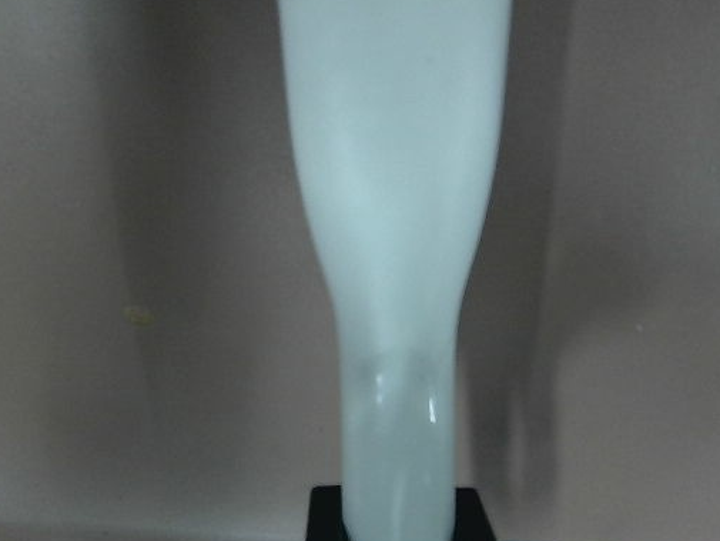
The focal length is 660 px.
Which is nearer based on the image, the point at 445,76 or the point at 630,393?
the point at 445,76

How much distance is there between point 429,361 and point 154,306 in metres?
0.105

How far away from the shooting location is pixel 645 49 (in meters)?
0.167

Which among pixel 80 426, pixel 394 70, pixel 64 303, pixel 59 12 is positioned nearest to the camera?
pixel 394 70

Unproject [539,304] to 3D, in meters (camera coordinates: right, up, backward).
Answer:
(0.054, -0.010, -0.199)

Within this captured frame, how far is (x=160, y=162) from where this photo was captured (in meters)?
0.186

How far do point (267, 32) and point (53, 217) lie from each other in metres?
0.084

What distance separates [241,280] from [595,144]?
0.352 ft

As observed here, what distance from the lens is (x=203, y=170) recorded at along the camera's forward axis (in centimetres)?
18.6

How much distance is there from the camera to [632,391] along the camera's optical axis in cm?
21.0

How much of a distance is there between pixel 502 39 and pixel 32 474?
21.8cm

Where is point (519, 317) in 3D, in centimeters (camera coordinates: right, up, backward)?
(4.8, -1.4, -20.1)

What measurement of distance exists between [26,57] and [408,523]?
152 millimetres

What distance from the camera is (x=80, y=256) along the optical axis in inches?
7.85

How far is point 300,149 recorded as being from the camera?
0.137 m

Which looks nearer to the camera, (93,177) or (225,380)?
(93,177)

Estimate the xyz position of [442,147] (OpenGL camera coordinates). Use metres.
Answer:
(0.016, 0.024, -0.131)

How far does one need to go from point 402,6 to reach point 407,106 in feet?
0.058

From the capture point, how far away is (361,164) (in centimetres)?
13.1

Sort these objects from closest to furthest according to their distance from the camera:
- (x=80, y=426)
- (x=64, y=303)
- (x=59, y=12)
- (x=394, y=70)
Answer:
(x=394, y=70) < (x=59, y=12) < (x=64, y=303) < (x=80, y=426)

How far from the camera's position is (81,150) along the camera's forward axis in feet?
0.608

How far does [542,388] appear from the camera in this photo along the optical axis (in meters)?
0.211

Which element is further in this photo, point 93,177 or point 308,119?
point 93,177
